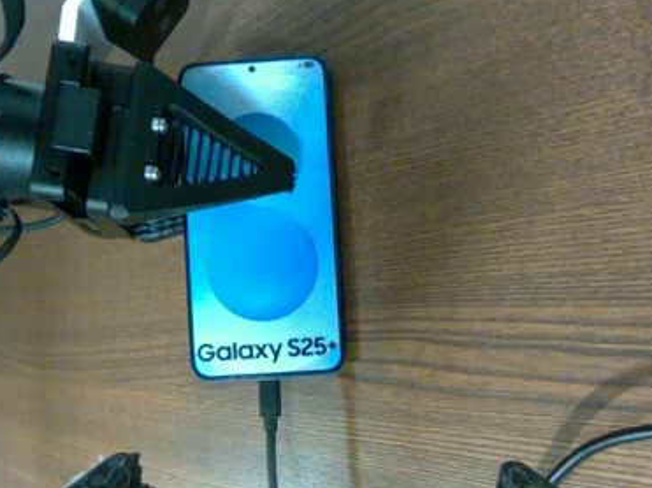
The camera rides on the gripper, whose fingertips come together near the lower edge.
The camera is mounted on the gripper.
1. How much reach is still needed along the approach axis to get level with the phone? Give it in centimetres. No need to be exact. Say it as you would aloud.
nineteen centimetres
2. Relative to my gripper, is the phone on the left or the right?
left
